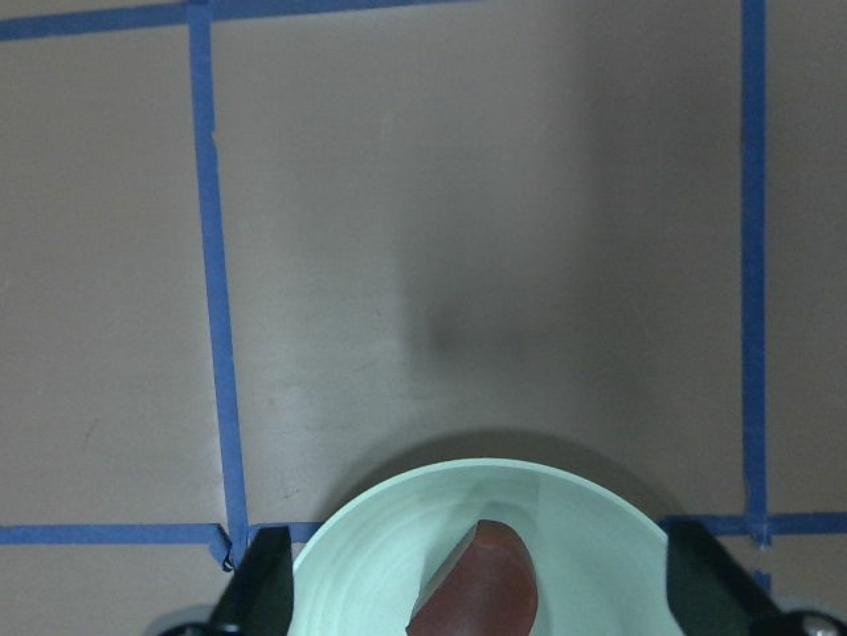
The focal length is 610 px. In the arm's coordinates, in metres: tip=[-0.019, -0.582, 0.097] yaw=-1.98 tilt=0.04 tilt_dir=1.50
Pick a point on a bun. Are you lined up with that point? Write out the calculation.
Bun: at (477, 588)
Where the gripper would land: (467, 425)
Gap right in the picture ≈ 0.002 m
Gap up in the picture ≈ -0.048 m
Picture right, in the arm's axes = (cos(yaw), sin(yaw)) = (cos(-1.98), sin(-1.98)) = (-0.398, -0.917)
Picture up, in the arm's axes = (-sin(yaw), cos(yaw)) = (0.917, -0.398)
Move = gap right · picture right + gap up · picture up = 0.002 · (-0.398, -0.917) + (-0.048) · (0.917, -0.398) = (-0.045, 0.017) m
Goal = tip + move = (-0.019, -0.582) + (-0.045, 0.017) = (-0.064, -0.565) m
Distance to move = √((-0.045)² + 0.017²) = 0.048 m
Lined up (within 0.02 m)? 0.048 ≥ 0.02, so no
